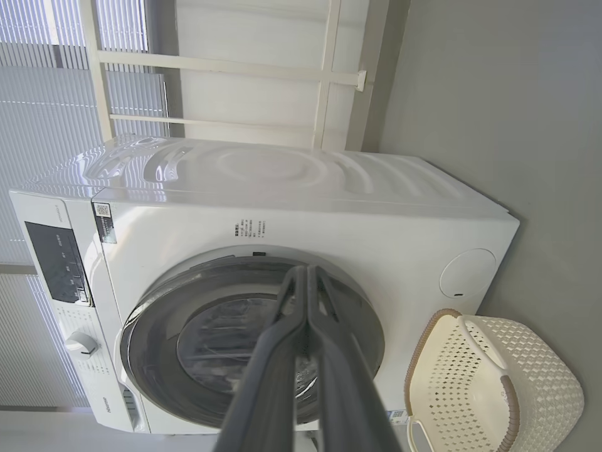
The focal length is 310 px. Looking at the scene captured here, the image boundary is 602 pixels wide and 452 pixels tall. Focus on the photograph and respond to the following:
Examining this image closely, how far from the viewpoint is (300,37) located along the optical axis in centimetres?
98.2

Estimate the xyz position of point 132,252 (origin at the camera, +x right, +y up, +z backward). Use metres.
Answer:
(-0.232, -0.036, -0.415)

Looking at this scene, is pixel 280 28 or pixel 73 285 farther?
pixel 280 28

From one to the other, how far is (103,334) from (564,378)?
63.5 centimetres

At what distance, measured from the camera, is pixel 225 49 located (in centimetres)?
97.5

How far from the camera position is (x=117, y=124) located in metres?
0.93

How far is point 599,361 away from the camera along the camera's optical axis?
1.202ft

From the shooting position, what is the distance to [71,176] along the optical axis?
43.1cm

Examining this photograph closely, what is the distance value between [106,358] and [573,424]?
66.9 cm

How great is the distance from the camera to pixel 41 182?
0.41 metres

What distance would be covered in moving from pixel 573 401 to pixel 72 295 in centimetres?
68.1

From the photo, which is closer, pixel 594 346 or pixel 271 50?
pixel 594 346

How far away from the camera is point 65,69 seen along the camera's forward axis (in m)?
0.91

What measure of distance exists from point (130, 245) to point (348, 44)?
0.95 meters

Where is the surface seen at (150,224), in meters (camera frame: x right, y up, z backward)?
(-0.198, 0.002, -0.400)

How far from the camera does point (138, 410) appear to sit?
0.54 m

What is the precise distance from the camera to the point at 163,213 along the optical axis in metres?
0.40

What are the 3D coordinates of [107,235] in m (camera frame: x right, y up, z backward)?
(-0.258, -0.012, -0.402)

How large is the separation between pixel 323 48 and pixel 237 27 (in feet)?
0.92

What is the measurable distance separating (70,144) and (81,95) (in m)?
0.16
